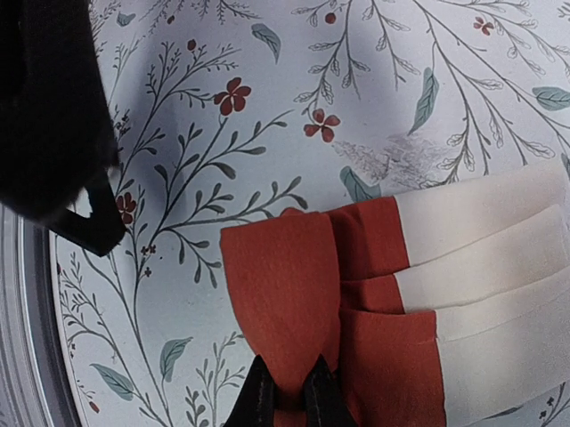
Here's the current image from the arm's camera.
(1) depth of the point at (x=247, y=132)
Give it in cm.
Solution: It's about 13.0 cm away.
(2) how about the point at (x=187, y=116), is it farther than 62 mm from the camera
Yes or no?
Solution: Yes
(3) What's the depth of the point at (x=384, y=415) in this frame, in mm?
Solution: Approximately 88 mm.
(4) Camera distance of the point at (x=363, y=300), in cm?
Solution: Depth: 9.7 cm.
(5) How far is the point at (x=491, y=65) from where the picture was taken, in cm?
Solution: 10.8 cm, roughly.
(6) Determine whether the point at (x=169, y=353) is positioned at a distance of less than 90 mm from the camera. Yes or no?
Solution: No
